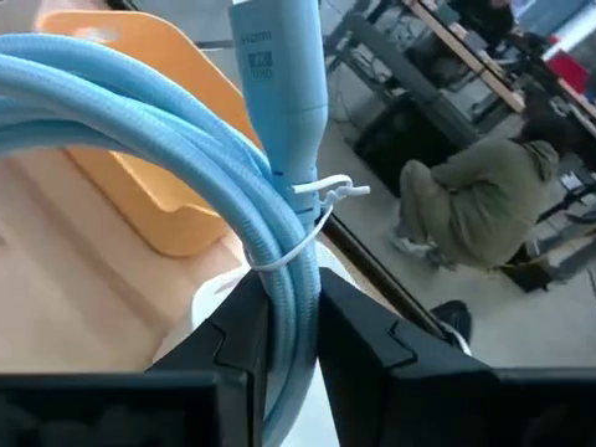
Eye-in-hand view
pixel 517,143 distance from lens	6.5 feet
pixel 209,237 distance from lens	1.0 feet
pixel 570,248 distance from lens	9.2 feet
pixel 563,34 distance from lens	10.3 feet
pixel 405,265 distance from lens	7.4 feet
